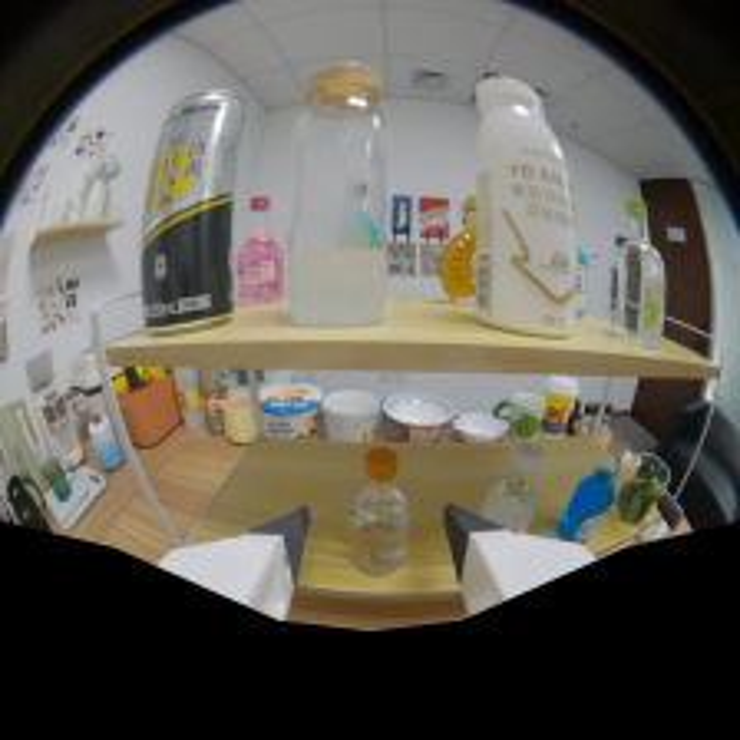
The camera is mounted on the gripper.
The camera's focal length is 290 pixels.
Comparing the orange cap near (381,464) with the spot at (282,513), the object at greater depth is the spot at (282,513).
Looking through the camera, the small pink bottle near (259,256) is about 8.3 inches away.
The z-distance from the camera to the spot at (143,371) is 20.2 inches.
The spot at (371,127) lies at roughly 3.6 inches from the camera.
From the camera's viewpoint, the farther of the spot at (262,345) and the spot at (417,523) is the spot at (417,523).
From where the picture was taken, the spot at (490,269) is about 4.5 inches away.
